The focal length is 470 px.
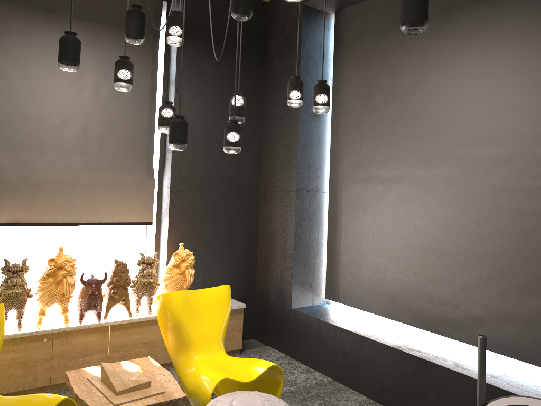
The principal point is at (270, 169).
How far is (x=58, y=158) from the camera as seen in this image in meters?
4.41

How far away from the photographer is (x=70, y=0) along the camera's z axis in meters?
4.48

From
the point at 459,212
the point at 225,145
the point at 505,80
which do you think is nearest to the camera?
the point at 225,145

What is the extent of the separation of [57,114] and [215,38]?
1.83 metres

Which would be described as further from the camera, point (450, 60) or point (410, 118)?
point (410, 118)

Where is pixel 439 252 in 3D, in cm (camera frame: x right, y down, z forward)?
(142, 70, 393)

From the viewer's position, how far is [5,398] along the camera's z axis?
2.84m

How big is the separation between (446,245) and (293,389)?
1.80m

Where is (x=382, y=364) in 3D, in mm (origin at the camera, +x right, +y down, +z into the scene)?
(916, 1594, 3814)

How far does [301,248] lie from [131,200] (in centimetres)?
183

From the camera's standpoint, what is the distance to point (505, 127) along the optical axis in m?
3.52

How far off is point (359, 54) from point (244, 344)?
337 cm

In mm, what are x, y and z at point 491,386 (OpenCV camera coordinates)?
(1451, 1423, 3066)

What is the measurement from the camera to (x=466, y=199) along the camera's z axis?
3.76 m

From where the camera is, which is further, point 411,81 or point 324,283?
point 324,283

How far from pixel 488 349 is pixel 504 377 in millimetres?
342

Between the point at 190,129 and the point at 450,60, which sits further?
the point at 190,129

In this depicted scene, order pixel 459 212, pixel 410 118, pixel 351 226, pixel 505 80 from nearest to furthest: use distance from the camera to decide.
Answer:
pixel 505 80
pixel 459 212
pixel 410 118
pixel 351 226

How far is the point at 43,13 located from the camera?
435cm

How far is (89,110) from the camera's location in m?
4.57

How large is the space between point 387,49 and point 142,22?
2555mm

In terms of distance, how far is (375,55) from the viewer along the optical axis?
465 cm

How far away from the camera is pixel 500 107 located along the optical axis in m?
3.57
